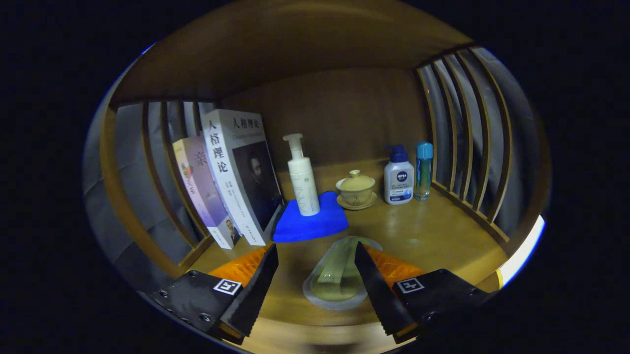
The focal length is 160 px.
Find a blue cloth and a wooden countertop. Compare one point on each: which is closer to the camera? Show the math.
Blue cloth: at (310, 224), depth: about 27.2 cm
Wooden countertop: at (423, 236), depth: about 20.8 cm
Compare the depths: 20.8 < 27.2
Answer: wooden countertop
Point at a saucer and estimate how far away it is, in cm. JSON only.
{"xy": [360, 207], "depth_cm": 31.4}
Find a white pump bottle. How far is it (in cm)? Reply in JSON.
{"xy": [302, 177], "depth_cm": 28.8}
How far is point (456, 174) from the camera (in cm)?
24.7
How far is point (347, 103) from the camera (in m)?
0.32
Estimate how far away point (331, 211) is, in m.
0.31
